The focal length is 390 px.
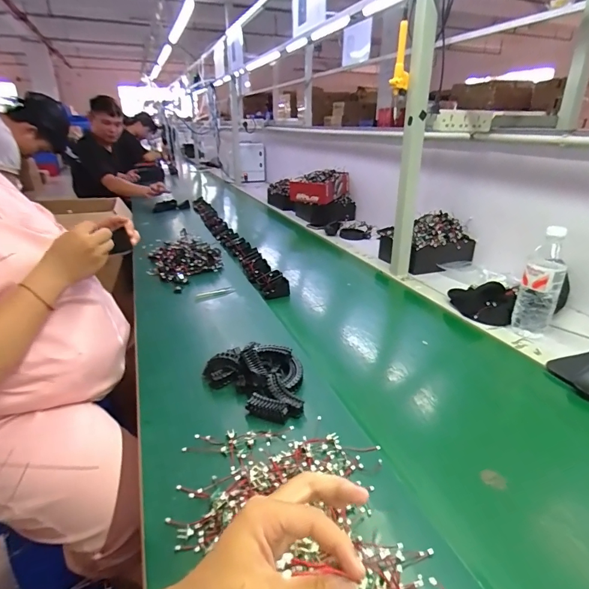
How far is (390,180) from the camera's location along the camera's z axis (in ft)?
6.24

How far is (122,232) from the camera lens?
0.76 metres

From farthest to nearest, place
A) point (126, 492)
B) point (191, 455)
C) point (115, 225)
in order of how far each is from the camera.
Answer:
1. point (115, 225)
2. point (126, 492)
3. point (191, 455)

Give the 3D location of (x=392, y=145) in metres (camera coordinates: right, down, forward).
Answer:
(0.460, -0.700, 1.824)

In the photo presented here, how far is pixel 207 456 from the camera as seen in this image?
0.51 meters

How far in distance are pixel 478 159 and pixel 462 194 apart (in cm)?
11.6

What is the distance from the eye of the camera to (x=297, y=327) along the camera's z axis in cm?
97.9

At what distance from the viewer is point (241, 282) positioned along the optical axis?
42.78 inches

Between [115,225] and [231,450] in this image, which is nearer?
[231,450]

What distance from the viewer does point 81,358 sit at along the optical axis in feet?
2.36

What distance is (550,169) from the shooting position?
1.00m

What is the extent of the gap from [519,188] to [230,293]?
85.0cm

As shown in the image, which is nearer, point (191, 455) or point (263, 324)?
point (191, 455)

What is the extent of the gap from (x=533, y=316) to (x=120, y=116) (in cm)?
248.5

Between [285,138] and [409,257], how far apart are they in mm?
1784

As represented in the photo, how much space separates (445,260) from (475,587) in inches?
37.71

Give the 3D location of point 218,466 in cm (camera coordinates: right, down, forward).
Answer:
(-9.8, 22.0, 49.6)

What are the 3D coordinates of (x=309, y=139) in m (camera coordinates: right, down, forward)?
(0.089, -0.903, 2.264)

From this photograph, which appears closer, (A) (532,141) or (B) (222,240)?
(A) (532,141)

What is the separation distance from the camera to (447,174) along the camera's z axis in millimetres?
1235

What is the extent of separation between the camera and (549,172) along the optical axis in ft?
3.30

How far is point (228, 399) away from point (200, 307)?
1.189 ft

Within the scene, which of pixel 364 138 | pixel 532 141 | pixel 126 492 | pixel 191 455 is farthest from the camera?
pixel 364 138
